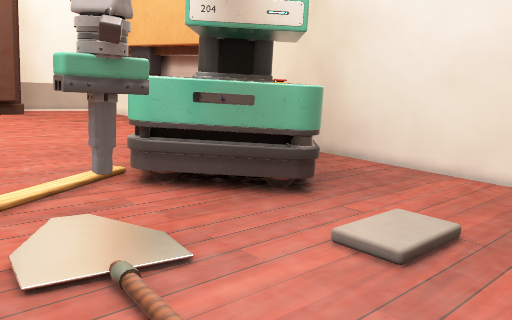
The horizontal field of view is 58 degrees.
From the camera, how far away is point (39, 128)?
6.499 ft

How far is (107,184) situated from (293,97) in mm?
473

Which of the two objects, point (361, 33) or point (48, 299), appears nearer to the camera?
point (48, 299)

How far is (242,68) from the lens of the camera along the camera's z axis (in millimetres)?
1384

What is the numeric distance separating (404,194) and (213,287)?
0.71 metres

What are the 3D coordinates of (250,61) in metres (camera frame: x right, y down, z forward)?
(-0.017, -0.297, 1.380)

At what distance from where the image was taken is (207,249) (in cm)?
69.4

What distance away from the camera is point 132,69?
59.9 cm

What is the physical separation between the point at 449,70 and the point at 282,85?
651mm

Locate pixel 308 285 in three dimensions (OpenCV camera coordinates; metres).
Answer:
(0.068, 0.162, 0.590)

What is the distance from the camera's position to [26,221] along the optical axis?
77.4 cm

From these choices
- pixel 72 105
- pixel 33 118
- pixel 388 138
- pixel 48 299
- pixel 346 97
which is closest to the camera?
pixel 48 299

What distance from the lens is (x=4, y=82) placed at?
2.39 meters

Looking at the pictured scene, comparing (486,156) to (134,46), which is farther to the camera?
(134,46)

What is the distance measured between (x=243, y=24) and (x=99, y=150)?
59.6 centimetres

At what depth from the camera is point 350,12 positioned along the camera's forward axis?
1.62m

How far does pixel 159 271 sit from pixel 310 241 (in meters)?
0.26

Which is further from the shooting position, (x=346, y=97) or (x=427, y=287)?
(x=346, y=97)

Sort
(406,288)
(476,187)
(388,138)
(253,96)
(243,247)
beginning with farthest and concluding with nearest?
1. (388,138)
2. (476,187)
3. (253,96)
4. (243,247)
5. (406,288)

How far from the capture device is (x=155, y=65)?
240.8 cm

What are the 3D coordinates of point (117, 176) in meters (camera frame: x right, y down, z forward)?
(-0.347, 0.041, 1.149)

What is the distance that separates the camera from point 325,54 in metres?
1.72

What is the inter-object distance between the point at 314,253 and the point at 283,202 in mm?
294
